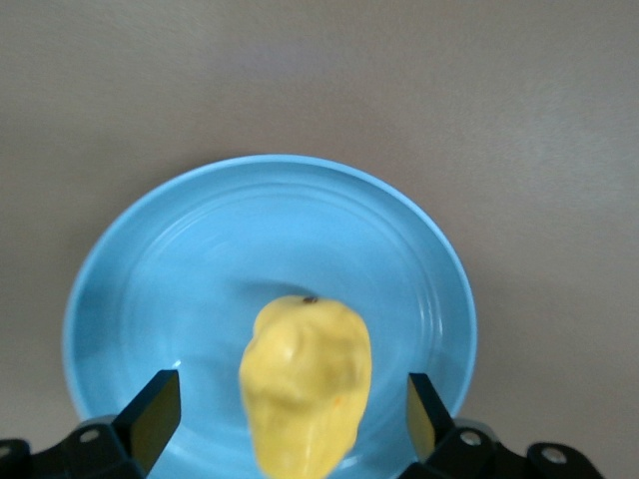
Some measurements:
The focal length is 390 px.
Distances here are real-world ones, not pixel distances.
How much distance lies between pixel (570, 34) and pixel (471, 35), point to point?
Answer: ~5.0 cm
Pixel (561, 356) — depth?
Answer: Pixel (561, 356) sits about 22.7 cm away.
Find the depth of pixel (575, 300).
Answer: Estimated at 21.9 cm.
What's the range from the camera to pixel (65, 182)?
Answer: Estimated at 18.0 cm.
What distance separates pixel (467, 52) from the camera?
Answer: Somewhere near 18.2 cm.
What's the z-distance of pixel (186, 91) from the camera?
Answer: I'd say 17.5 cm.
